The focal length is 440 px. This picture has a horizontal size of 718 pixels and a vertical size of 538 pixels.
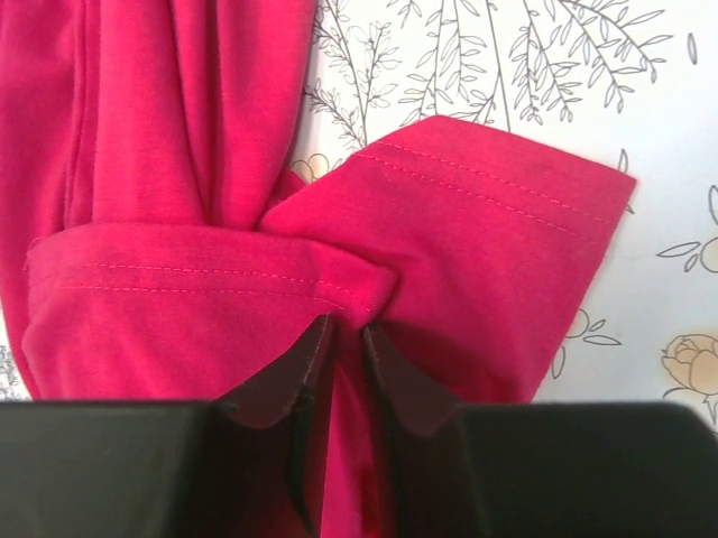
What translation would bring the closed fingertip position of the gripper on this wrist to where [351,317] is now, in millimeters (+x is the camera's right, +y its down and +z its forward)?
(2, -4, -11)

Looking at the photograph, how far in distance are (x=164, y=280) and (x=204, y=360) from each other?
28 millimetres

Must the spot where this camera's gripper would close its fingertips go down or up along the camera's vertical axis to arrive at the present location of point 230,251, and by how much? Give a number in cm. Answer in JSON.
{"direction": "up", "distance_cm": 2.5}

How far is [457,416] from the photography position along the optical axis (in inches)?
1.35

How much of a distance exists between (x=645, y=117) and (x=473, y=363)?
0.278 feet

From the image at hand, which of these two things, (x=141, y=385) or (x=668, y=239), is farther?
(x=141, y=385)

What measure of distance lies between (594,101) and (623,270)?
0.162 feet

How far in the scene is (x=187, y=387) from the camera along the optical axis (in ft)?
0.464

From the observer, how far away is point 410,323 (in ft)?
0.452

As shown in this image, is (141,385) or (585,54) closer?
(585,54)

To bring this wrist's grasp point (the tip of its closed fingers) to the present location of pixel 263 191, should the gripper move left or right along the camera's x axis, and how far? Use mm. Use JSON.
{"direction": "left", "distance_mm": 27}

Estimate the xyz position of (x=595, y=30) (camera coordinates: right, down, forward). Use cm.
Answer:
(6.8, -6.7, 12.0)

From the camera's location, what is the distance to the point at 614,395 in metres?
0.134

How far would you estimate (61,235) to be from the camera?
147 millimetres

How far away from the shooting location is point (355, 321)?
13.8cm

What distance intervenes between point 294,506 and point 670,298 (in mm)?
120

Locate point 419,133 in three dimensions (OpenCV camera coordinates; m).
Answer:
(0.021, -0.042, 0.133)

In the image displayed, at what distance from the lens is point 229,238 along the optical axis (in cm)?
13.5

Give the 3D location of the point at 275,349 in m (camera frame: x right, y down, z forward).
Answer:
(-0.024, 0.024, 0.141)

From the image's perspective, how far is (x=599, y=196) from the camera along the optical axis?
12.3 centimetres

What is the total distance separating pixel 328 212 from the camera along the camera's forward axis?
0.445ft

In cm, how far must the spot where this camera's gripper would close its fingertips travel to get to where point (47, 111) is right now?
13.9

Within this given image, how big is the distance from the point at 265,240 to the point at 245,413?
7.3cm

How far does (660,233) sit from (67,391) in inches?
7.71
